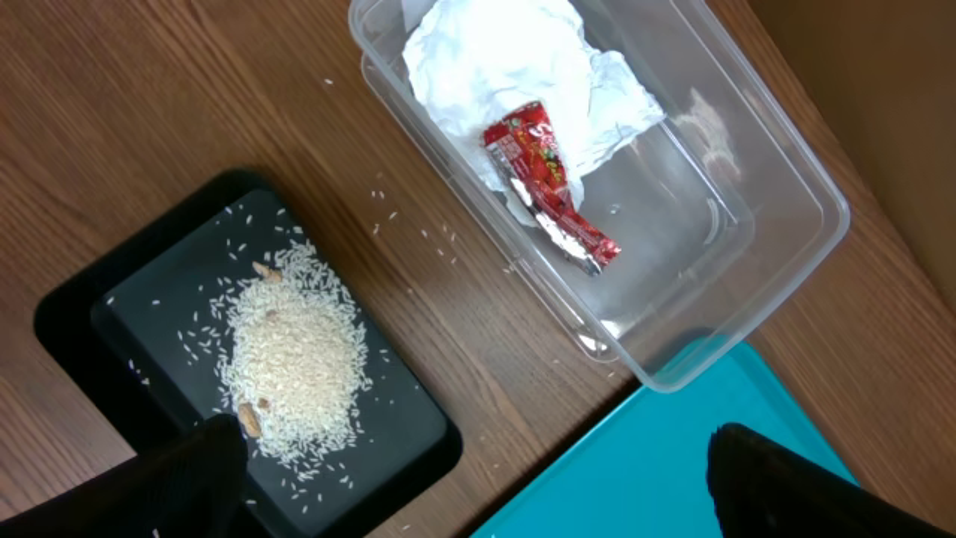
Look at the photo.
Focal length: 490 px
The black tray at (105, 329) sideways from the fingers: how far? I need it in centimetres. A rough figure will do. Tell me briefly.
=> Estimate: 28 cm left.
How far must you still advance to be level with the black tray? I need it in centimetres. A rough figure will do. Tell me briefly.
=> It's 23 cm.
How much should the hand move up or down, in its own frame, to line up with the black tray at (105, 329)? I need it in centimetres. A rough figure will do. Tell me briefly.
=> Go 13 cm down.
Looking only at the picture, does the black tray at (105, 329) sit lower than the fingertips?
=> No.
